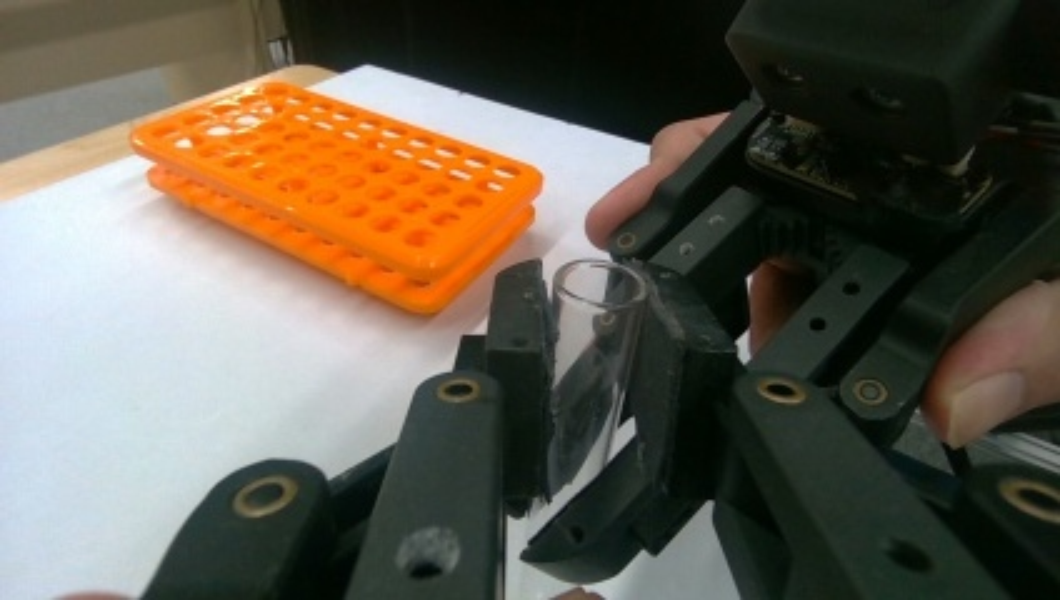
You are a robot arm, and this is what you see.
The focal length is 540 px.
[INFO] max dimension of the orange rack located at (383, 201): 25 cm
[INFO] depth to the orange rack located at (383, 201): 30 cm
